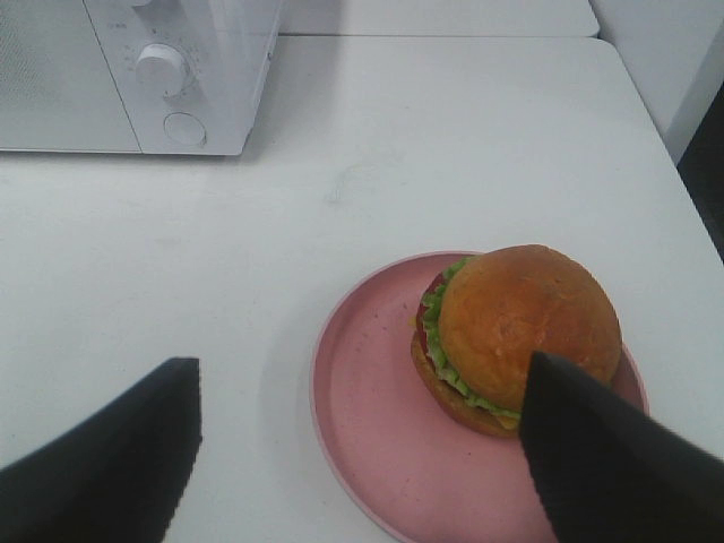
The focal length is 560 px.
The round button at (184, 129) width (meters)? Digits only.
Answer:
0.036
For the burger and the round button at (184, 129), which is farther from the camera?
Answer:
round button
